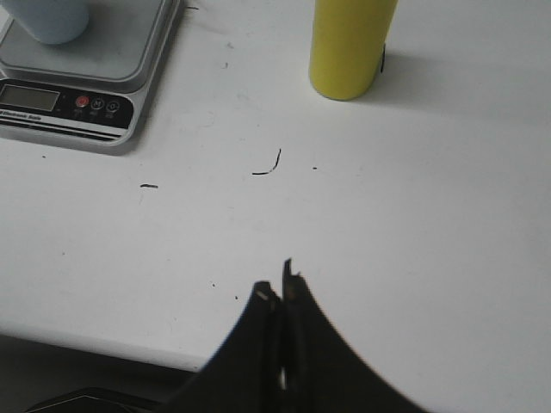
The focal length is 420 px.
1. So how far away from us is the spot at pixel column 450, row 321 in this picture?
Approximately 32.8 centimeters
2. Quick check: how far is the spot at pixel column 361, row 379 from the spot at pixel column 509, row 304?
Approximately 31.8 centimeters
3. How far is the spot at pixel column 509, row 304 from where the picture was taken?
Approximately 33.3 centimeters
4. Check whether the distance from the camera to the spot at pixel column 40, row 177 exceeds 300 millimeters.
Yes
